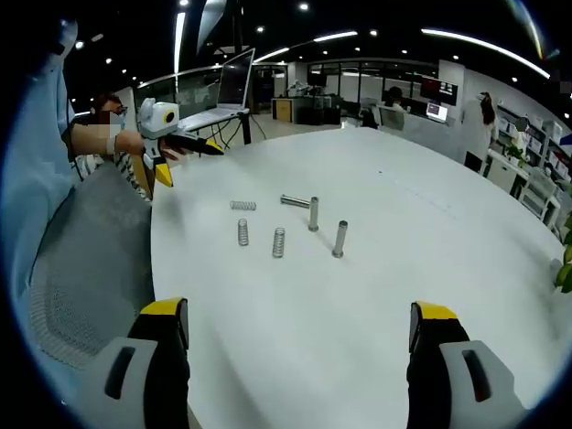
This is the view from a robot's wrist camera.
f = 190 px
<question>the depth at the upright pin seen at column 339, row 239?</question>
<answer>Around 248 millimeters</answer>
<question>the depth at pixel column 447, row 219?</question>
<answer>Around 319 millimeters</answer>
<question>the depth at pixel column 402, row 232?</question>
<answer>Around 297 millimeters</answer>
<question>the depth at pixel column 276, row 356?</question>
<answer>Around 159 millimeters</answer>
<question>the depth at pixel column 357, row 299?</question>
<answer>Around 208 millimeters</answer>
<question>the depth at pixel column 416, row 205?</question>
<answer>Around 363 millimeters</answer>
